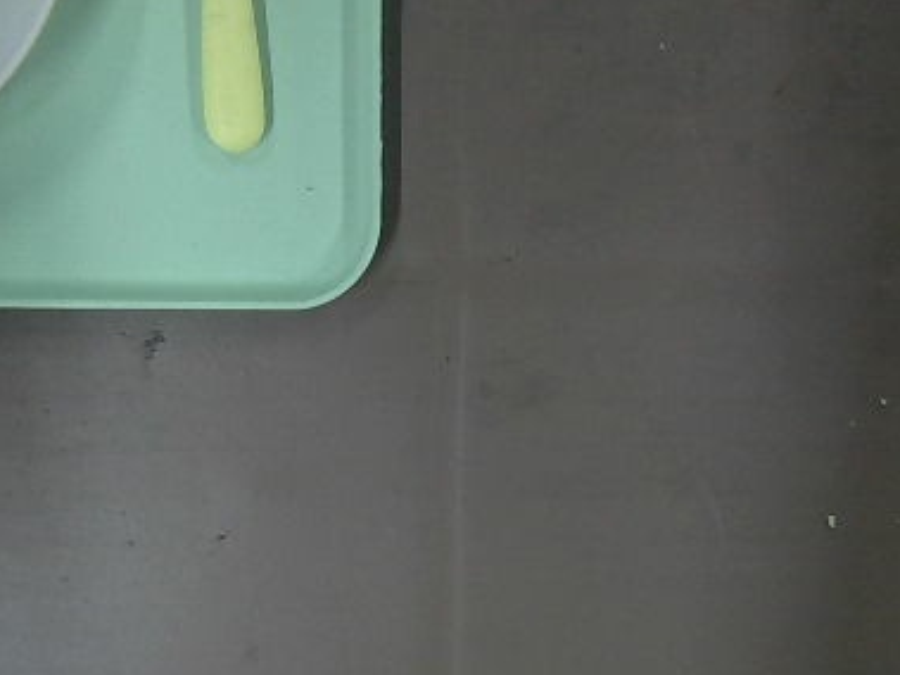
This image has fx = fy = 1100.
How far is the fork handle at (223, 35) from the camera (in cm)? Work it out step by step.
True span ≈ 2.2 cm
Endpoints: (201, 37), (260, 34)
Span in the image = √((260 - 201)² + (37 - 34)²) = 59 px
Depth = focal length · true span / span in the image = 1100 · 2.2 / 59 = 41.0 cm
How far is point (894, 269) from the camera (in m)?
0.43
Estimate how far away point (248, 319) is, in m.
0.43
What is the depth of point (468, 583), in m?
0.46
